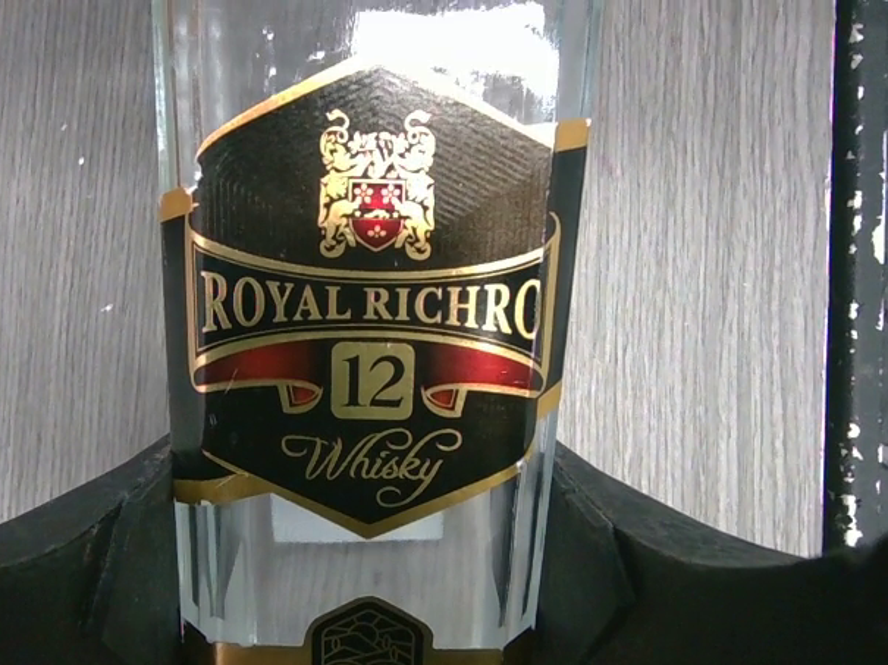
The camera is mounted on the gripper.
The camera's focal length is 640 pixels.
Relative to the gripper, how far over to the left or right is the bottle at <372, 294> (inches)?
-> Right by 0.1 in.
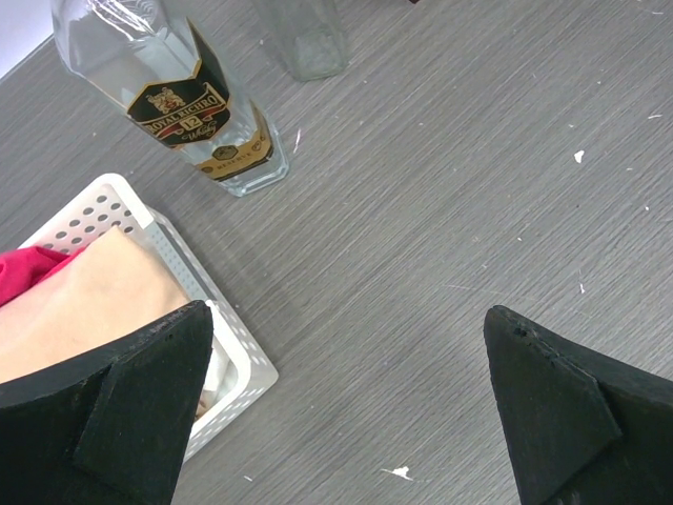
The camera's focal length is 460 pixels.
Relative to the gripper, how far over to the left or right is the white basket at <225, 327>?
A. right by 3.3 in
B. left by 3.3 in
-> B.
